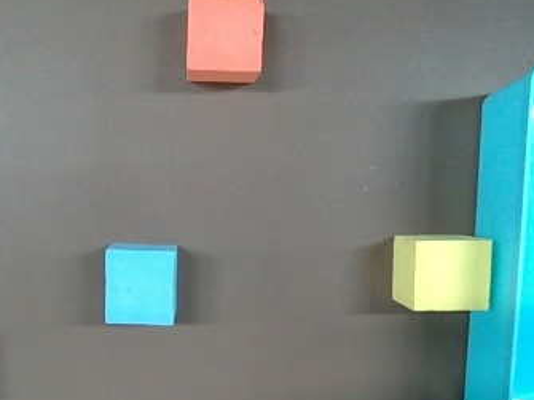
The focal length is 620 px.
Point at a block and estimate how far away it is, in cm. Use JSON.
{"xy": [225, 16], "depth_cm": 47.8}
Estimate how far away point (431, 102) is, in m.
0.546
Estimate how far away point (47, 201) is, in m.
0.559
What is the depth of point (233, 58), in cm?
48.5
